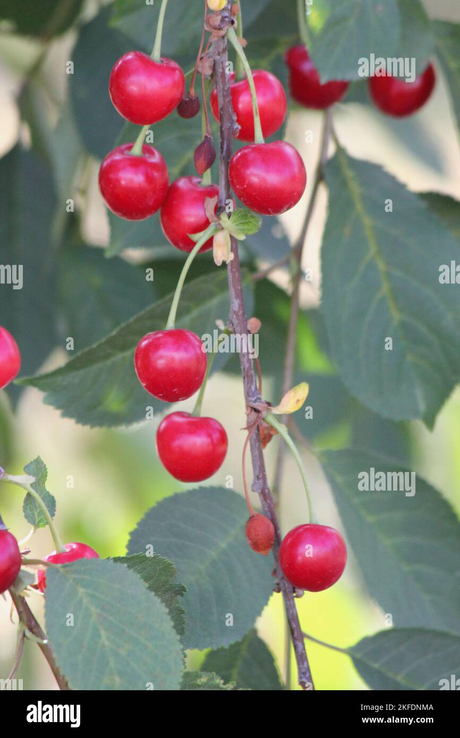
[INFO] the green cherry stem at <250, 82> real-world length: 2.8cm
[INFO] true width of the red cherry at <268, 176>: 1.9cm
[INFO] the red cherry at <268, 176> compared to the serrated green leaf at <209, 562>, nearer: the red cherry
